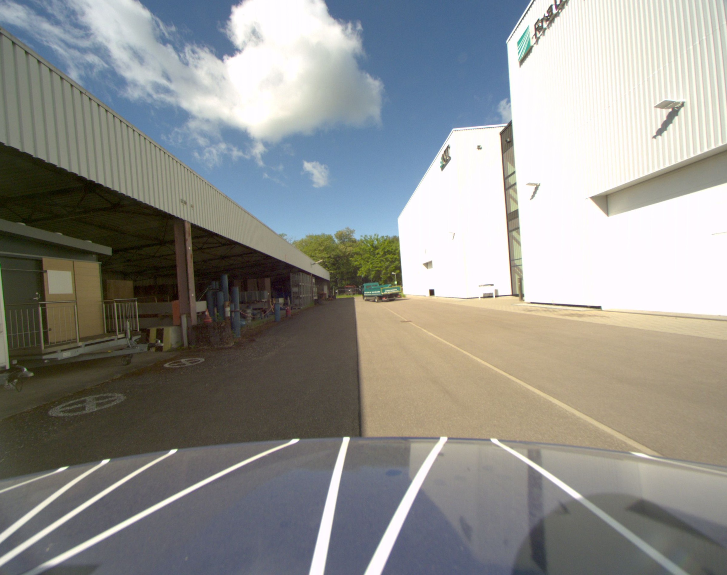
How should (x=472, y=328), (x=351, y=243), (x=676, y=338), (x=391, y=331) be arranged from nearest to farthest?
(x=676, y=338), (x=472, y=328), (x=391, y=331), (x=351, y=243)

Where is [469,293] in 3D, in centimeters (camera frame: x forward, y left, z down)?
(2485, -875, 55)

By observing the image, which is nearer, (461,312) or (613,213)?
(613,213)

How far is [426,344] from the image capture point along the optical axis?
8.72 m

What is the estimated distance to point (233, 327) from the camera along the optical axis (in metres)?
9.88

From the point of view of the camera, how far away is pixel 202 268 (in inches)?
1110

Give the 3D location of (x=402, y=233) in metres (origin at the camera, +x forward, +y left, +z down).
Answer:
(52.88, -6.78, -9.71)

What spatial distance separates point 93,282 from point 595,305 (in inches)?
665

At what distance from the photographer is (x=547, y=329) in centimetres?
949

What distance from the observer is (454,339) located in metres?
9.18

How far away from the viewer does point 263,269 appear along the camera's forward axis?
3700 centimetres

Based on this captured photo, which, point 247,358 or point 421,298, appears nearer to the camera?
point 247,358

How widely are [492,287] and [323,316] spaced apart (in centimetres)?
1411

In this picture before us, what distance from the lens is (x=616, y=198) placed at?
37.4ft

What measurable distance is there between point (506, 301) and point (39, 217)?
24748 mm

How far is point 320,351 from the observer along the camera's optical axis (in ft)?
26.4

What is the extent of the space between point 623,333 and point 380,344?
6440mm

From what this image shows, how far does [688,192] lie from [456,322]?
7.93 metres

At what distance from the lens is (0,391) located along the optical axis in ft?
12.1

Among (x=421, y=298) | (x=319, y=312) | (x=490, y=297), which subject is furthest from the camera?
(x=421, y=298)

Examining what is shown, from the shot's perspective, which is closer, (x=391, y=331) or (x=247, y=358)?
(x=247, y=358)

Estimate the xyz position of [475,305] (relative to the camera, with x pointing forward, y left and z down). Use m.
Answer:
(19.69, -7.33, 1.22)

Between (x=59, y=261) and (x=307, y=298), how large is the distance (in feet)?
77.5
